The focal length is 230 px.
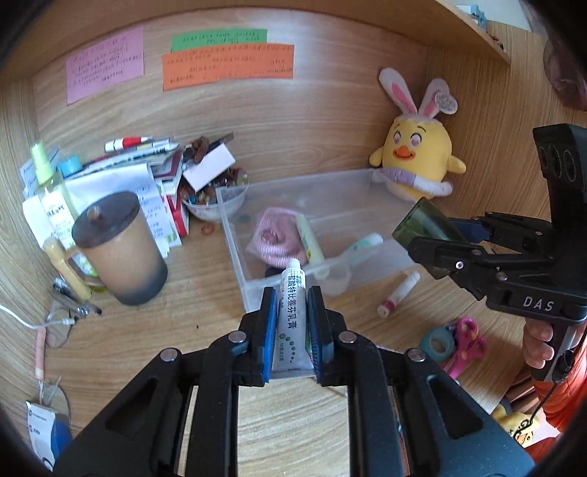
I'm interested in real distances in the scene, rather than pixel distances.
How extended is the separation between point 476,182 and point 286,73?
1.342ft

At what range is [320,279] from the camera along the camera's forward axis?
0.20m

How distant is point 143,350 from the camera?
0.589 feet

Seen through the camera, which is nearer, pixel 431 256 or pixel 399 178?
pixel 431 256

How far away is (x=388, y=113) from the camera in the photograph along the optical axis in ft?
1.32

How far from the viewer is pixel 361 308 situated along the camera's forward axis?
9.43 inches

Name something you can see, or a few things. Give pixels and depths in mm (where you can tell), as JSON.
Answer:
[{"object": "clear plastic bin", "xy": [234, 235]}, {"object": "yellow plush chick", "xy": [418, 154], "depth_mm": 338}, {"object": "wooden desk", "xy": [206, 289], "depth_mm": 250}, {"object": "tape roll", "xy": [438, 344], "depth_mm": 197}, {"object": "lidded brown mug", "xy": [121, 250], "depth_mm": 172}, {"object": "light wood-grain desk", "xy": [286, 421], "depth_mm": 146}]

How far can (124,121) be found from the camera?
0.24 metres

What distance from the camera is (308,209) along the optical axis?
35.2cm

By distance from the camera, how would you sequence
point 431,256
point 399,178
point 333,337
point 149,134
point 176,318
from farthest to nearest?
point 399,178
point 149,134
point 176,318
point 431,256
point 333,337

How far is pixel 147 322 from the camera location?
206mm

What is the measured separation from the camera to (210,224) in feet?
1.09

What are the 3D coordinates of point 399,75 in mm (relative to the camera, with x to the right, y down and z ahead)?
(205, -313, 318)

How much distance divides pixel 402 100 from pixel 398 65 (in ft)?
0.29

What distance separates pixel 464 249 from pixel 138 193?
318mm

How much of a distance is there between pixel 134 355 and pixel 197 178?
0.787 feet

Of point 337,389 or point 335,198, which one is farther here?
point 335,198

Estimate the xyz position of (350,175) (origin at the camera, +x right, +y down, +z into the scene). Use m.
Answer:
(0.090, -0.097, 0.338)
